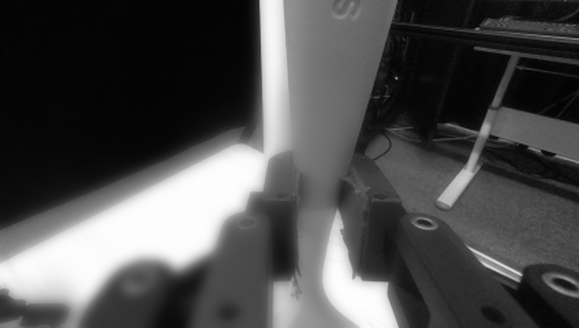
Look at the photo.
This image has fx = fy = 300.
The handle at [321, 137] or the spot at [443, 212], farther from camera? spot at [443, 212]
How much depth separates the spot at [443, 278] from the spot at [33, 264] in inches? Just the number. 14.8
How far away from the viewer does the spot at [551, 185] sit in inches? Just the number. 58.2
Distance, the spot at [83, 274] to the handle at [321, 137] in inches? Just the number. 18.8
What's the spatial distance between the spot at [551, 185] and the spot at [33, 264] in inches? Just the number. 78.2
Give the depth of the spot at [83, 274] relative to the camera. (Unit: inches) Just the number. 16.3
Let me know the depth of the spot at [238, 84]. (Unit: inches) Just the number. 65.5
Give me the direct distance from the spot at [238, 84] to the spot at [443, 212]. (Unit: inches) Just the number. 48.4
